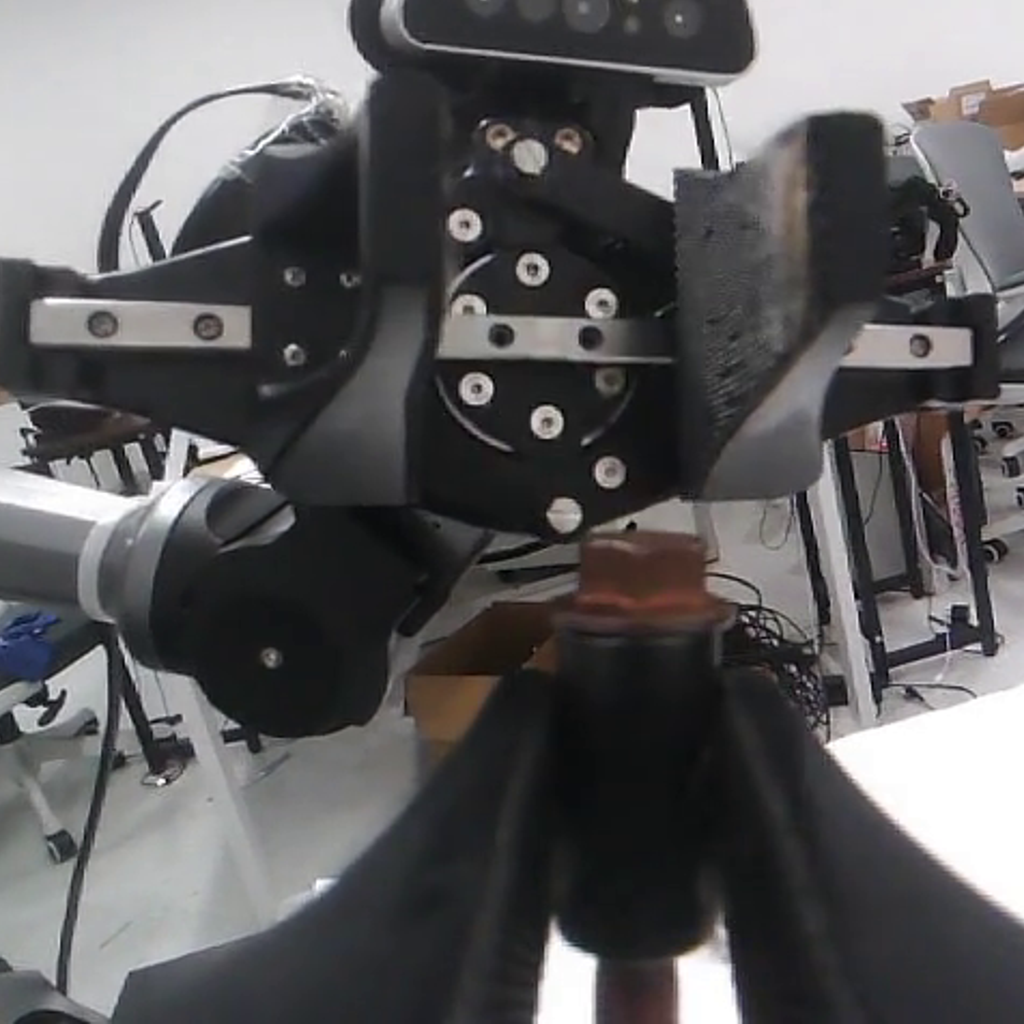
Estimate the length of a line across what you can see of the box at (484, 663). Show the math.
True size ≈ 39.1 cm
Endpoints: (415, 719), (551, 610)
Size in the image = √((551 - 415)² + (719 - 610)²) = 174 px
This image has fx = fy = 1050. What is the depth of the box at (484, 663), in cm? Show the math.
Distance from the camera = focal length × true size / size in the image = 1050 × 39.1 / 174 = 235.9 cm
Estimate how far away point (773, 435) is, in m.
0.16
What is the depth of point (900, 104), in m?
4.25
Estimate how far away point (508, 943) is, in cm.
8.1
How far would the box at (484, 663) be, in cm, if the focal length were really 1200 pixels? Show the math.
Distance from the camera = focal length × true size / size in the image = 1200 × 39.1 / 174 = 269.7 cm
